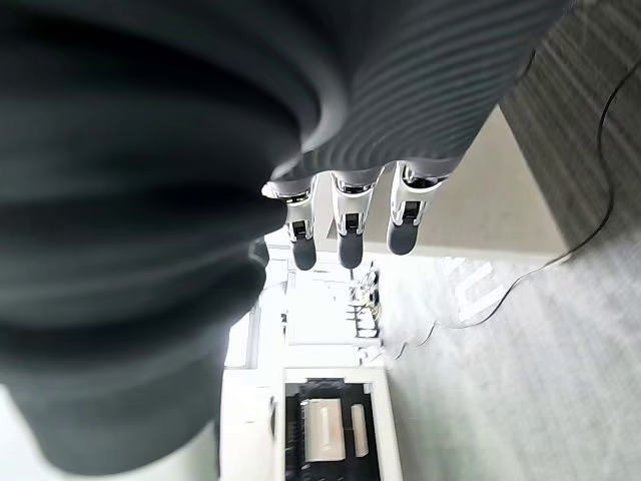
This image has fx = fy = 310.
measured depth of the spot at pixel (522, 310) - 935 millimeters
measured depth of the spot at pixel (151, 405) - 70 millimeters
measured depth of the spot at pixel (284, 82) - 66 millimeters
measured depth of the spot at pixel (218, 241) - 68 millimeters
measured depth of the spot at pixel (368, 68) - 75 millimeters
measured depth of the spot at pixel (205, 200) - 65 millimeters
